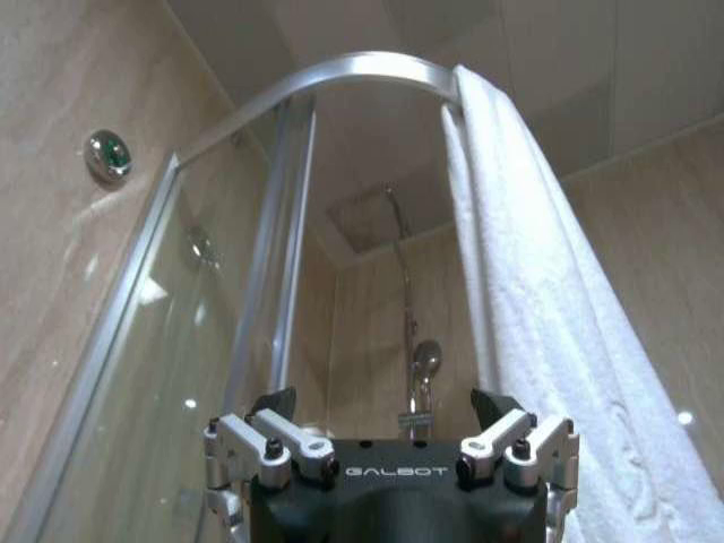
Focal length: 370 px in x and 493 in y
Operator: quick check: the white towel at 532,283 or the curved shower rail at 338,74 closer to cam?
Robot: the white towel
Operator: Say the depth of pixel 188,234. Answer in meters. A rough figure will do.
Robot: roughly 0.99 meters
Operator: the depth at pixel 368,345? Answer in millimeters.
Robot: roughly 1474 millimeters
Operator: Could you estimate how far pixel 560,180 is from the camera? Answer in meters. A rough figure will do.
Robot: roughly 1.39 meters
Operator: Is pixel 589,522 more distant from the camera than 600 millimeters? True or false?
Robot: false
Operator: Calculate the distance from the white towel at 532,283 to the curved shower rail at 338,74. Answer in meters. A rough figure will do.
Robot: roughly 0.53 meters
